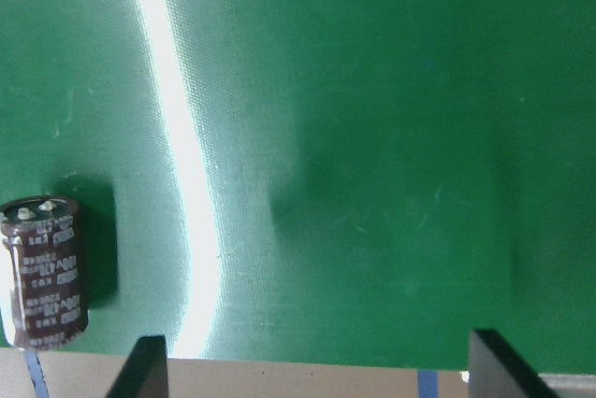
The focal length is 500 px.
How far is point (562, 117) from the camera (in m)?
0.143
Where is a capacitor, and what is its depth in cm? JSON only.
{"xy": [37, 237], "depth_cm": 17.6}
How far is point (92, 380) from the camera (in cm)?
31.4
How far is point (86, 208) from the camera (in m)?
0.188
